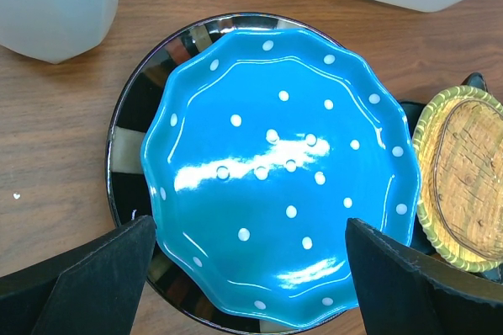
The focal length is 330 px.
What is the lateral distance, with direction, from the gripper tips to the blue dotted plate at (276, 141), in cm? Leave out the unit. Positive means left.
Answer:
-1.5
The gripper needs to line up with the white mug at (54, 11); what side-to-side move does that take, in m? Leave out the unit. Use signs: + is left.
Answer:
+0.084
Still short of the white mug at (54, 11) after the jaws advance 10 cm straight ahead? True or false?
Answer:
false
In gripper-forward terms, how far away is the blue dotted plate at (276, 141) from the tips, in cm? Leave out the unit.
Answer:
8.5
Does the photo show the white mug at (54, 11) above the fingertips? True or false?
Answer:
true
